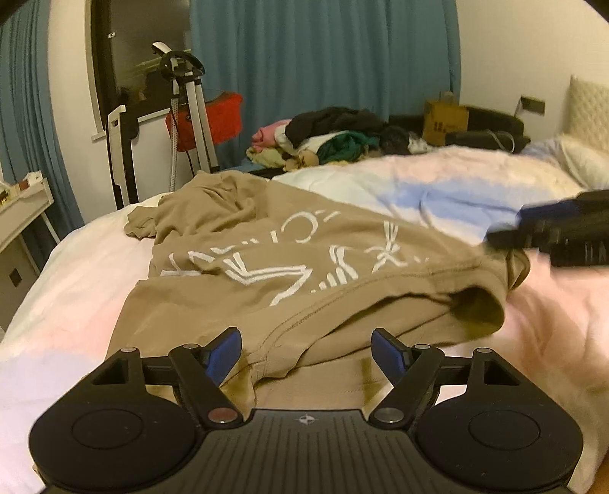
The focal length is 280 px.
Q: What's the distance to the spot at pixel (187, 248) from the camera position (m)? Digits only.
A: 0.298
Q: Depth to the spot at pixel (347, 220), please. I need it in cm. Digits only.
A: 34.3
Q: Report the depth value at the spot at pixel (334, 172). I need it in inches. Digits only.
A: 22.6
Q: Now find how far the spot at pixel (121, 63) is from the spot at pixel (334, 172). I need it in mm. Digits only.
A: 1682
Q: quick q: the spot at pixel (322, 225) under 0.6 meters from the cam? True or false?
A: True.
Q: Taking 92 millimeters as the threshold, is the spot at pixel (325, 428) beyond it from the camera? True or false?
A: False.
